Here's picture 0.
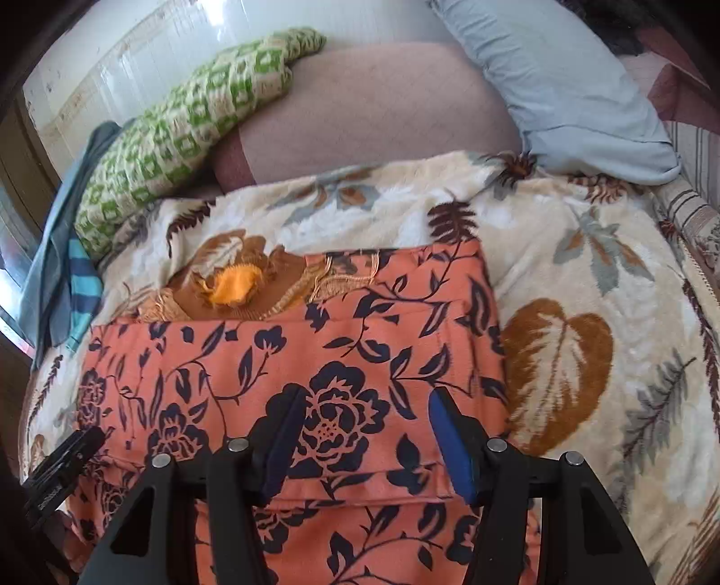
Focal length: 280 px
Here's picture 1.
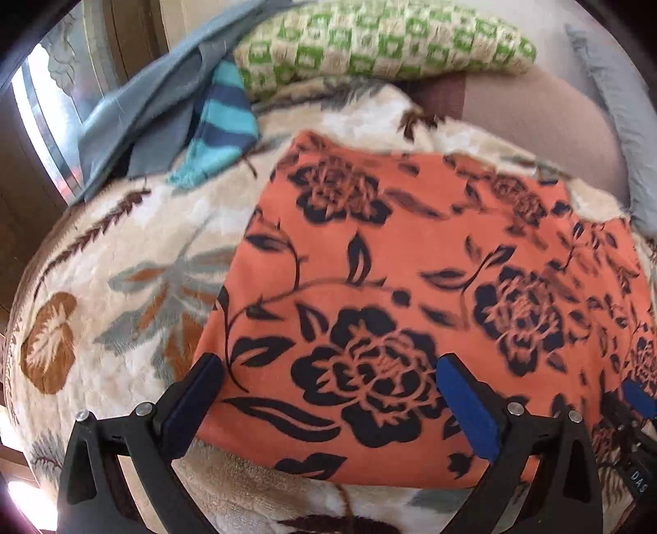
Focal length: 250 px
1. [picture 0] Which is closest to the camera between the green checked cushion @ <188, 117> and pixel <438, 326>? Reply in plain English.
The nearer to the camera, of the green checked cushion @ <188, 117> and pixel <438, 326>, is pixel <438, 326>.
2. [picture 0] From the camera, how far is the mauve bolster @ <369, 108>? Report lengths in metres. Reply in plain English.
The camera sees the mauve bolster @ <369, 108> at a depth of 0.336 metres.
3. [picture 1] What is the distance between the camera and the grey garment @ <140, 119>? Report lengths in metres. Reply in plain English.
The camera is separated from the grey garment @ <140, 119> by 0.230 metres.
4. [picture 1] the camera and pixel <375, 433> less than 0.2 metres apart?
Yes.
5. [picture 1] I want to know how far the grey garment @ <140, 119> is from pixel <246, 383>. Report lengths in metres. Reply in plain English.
From the grey garment @ <140, 119> to pixel <246, 383> it is 0.388 metres.
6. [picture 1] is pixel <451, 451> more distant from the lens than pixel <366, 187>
No.
